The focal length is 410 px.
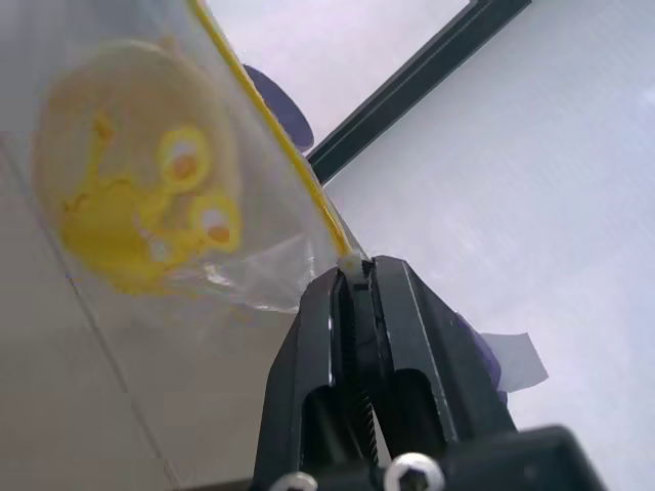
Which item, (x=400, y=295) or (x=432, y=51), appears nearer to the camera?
(x=400, y=295)

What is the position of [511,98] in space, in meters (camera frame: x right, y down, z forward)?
(0.334, -0.258, 0.721)

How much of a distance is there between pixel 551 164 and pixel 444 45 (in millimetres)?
288

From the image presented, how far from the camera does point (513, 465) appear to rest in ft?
0.145

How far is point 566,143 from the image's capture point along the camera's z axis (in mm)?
681

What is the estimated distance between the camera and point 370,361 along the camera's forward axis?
7.0 centimetres

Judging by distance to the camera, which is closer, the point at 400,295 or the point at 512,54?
the point at 400,295

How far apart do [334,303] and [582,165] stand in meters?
0.740

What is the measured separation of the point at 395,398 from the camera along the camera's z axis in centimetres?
6.4

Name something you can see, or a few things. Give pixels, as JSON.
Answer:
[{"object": "orange snack", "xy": [134, 174]}]

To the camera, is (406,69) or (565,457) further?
(406,69)

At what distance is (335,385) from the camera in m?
0.064

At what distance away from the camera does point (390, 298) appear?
0.244 feet

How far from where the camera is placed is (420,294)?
7.4 cm

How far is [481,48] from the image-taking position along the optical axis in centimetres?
73.8

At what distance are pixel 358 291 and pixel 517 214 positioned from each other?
0.718m

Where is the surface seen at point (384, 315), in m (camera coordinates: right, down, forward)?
(0.011, 0.013, 0.071)

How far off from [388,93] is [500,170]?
260mm
